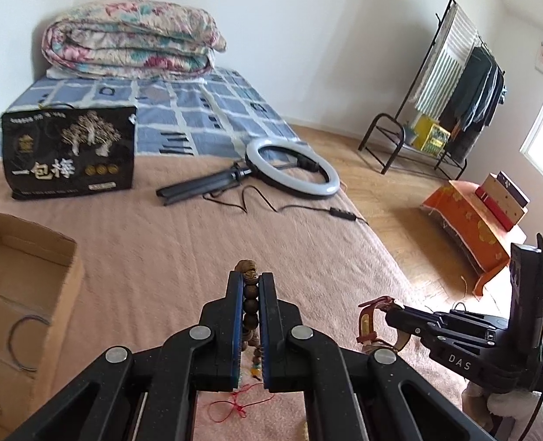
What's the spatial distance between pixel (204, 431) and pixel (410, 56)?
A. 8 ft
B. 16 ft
A.
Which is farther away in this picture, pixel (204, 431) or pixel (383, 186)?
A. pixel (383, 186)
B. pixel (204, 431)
A.
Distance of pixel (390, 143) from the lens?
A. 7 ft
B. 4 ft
A.
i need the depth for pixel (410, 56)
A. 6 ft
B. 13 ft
A.
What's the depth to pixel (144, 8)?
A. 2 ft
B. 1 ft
A.
